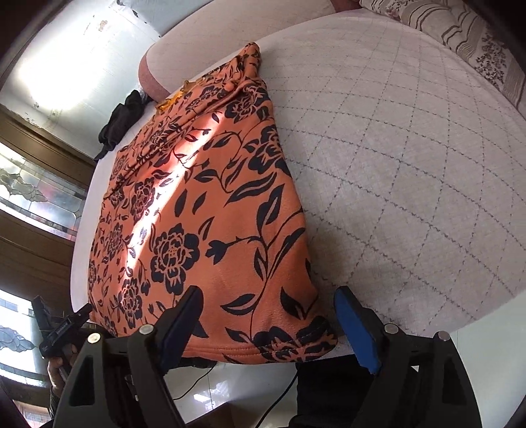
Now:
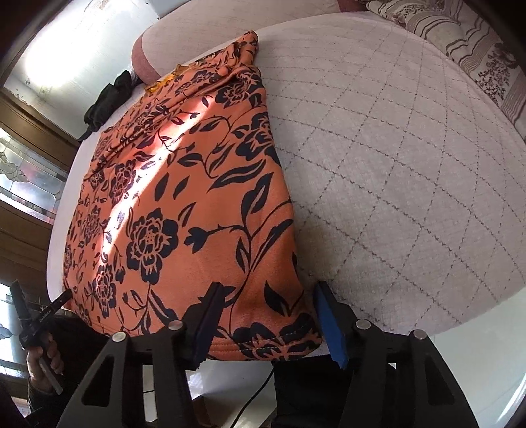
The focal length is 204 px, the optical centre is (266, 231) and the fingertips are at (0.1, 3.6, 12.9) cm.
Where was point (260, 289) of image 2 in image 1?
[277, 295]
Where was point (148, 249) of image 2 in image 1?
[171, 262]
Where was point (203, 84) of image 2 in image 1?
[211, 100]
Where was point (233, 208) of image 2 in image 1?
[249, 220]
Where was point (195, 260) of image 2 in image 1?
[217, 270]
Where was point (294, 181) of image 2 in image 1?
[304, 190]
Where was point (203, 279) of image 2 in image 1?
[224, 288]
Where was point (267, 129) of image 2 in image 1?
[276, 142]
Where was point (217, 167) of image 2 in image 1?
[231, 182]
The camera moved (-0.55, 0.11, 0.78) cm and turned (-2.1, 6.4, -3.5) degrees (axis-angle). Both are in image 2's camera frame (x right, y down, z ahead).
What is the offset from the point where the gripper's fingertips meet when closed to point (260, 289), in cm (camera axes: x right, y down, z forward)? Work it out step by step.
Same point in image 1: (277, 295)
Lens distortion: small
Corrected for the turn = (277, 295) rotated by (2.1, -6.4, 3.5) degrees = (251, 287)
Disparity in x = 251 - 260 = -9 px, too small to triangulate
Depth ≈ 11.4 cm
Right of the camera = (x - centre x) · depth / focal length = (260 - 266) · 11.4 / 204 = -0.3 cm
Down from the camera = (y - centre y) · depth / focal length = (289 - 231) · 11.4 / 204 = 3.2 cm
From the fingertips = (right, down, depth) - fingertips = (-0.3, 3.2, 11.4) - (0.1, 3.6, 12.9) = (-0.4, -0.4, -1.5) cm
Between the fingers? yes
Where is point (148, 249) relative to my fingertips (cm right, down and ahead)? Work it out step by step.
Same point in image 1: (171, 262)
Lens distortion: too large to triangulate
Depth ≈ 16.4 cm
Right of the camera ≈ -10.9 cm
Down from the camera ≈ 1.6 cm
From the fingertips = (right, down, depth) - fingertips = (-10.9, 1.6, 16.4) - (0.1, 3.6, 12.9) = (-11.0, -2.0, 3.5) cm
Between the fingers? no
